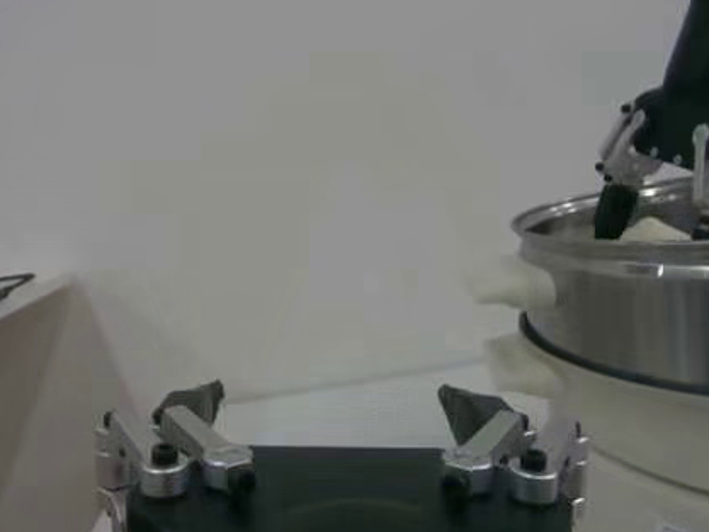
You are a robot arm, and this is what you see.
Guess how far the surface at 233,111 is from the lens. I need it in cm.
~68.0 cm.

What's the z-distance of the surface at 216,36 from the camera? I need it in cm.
~66.5 cm.

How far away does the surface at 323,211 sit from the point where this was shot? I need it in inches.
~27.7 in.

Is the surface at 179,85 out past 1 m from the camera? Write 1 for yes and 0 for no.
0

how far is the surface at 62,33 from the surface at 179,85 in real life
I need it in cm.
~15.8 cm.

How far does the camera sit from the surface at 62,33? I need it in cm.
~65.5 cm.

